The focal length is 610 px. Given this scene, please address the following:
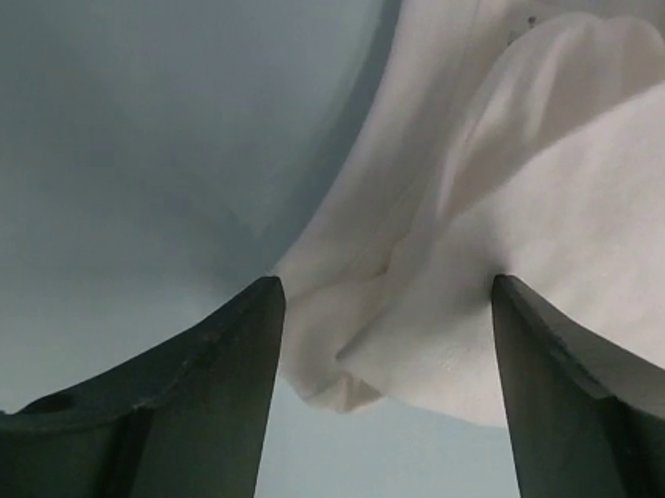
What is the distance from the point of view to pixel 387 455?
0.200m

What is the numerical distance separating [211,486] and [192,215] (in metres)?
0.069

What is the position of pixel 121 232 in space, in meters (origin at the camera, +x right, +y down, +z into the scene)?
(-0.049, -0.004, 0.147)

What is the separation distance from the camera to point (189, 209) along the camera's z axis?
14.8cm

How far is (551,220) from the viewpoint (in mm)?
134

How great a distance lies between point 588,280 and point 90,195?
0.119 m

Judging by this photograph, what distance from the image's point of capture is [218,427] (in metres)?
0.101

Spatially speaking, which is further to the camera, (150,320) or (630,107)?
(150,320)

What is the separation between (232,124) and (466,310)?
0.070 meters

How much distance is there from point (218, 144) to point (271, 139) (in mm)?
12

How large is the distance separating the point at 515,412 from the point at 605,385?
0.162 ft

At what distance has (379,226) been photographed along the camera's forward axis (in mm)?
155

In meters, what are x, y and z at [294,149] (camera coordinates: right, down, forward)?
(-0.009, -0.024, 0.145)

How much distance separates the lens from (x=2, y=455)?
50 millimetres

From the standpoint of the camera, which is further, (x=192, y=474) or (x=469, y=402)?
(x=469, y=402)

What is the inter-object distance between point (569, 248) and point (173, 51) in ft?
0.324

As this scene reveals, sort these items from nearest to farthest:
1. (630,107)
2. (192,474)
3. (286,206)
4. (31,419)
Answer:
(31,419) < (192,474) < (630,107) < (286,206)

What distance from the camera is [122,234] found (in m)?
0.148

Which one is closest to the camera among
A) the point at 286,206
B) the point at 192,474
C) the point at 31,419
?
the point at 31,419

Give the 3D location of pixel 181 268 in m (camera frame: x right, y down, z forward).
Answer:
(-0.037, 0.004, 0.155)

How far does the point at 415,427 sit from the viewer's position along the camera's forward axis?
19.7 cm

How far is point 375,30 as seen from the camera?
0.134 m

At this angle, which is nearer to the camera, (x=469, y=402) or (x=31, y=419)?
(x=31, y=419)
